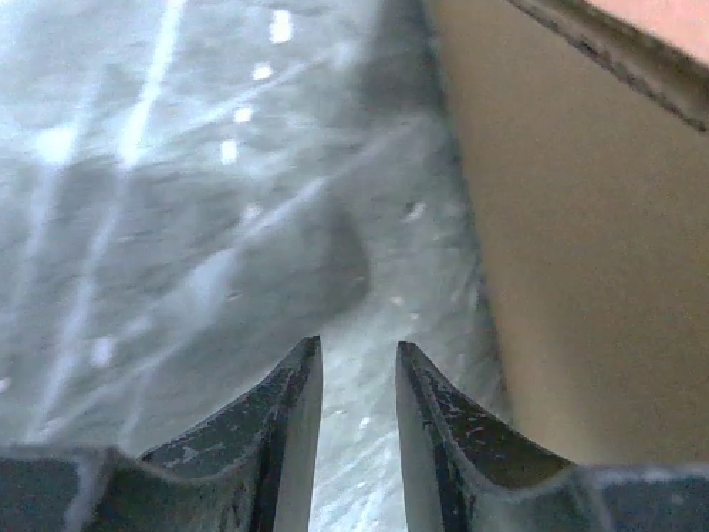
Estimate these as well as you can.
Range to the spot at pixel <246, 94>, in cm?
12.7 cm
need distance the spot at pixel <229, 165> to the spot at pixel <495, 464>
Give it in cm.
8.9 cm
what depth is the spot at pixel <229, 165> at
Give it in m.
0.129 m
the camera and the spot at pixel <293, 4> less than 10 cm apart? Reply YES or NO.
NO
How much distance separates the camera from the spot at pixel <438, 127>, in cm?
17.2 cm
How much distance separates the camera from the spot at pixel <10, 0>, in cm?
9.4 cm
